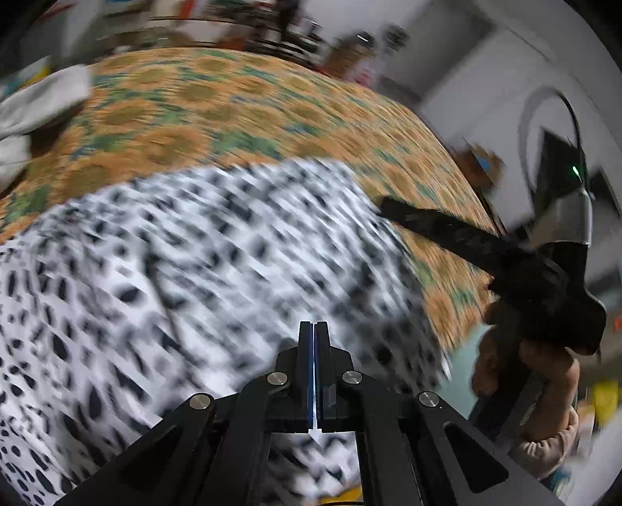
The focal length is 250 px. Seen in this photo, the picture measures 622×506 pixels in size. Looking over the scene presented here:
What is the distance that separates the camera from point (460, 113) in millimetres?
2681

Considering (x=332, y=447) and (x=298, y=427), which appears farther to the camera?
(x=332, y=447)

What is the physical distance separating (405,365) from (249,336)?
0.13 meters

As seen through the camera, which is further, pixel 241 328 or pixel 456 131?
pixel 456 131

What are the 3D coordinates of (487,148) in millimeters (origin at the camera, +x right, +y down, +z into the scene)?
(2483, -1516, 2564)

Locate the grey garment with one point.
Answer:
(34, 108)

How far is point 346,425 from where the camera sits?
0.06m

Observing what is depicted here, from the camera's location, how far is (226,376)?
115 mm

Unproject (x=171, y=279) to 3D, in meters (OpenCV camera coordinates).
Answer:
(-0.080, 0.015, 0.125)

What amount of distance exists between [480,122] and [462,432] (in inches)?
154.31

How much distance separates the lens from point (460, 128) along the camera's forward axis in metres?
2.77

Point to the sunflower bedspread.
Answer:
(233, 104)

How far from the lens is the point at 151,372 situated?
0.10 meters

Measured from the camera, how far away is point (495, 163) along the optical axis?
2.44m

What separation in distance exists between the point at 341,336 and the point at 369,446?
0.12m

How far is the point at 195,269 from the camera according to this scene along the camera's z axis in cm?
13.5

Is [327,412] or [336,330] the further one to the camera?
[336,330]

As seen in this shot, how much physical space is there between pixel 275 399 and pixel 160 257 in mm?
108

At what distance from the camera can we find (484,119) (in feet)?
7.96
